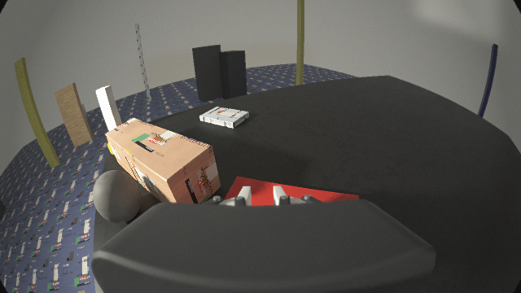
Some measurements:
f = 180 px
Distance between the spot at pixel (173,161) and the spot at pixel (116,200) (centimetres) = 8.2 centimeters
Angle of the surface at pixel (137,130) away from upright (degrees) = 90°
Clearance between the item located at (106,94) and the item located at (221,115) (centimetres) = 20.9 centimeters
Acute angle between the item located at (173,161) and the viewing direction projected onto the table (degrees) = 60°
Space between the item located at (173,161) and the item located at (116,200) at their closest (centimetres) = 1.2 centimeters
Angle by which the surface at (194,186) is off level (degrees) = 90°
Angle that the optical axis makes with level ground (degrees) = 33°
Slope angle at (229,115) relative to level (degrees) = 0°
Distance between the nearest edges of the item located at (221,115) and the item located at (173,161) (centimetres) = 14.3 centimeters
